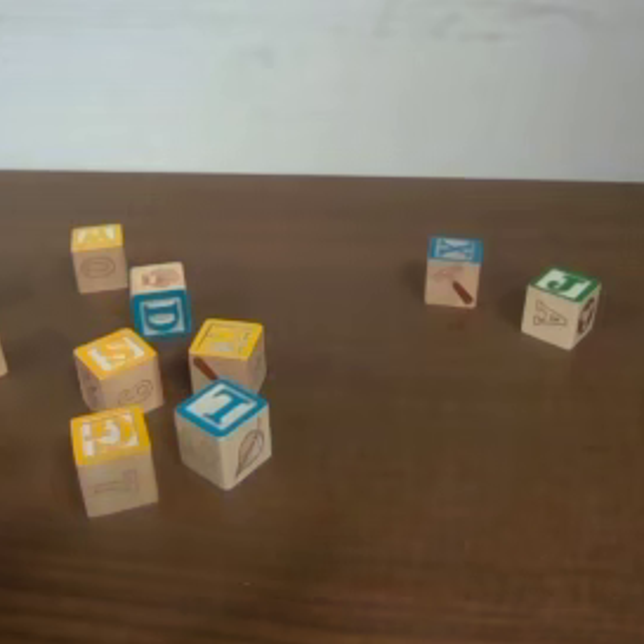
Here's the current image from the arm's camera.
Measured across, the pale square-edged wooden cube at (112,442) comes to 3.0 centimeters.
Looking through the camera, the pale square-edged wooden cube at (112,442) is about 31.5 centimeters away.
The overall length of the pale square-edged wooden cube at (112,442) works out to 4.2 centimeters.
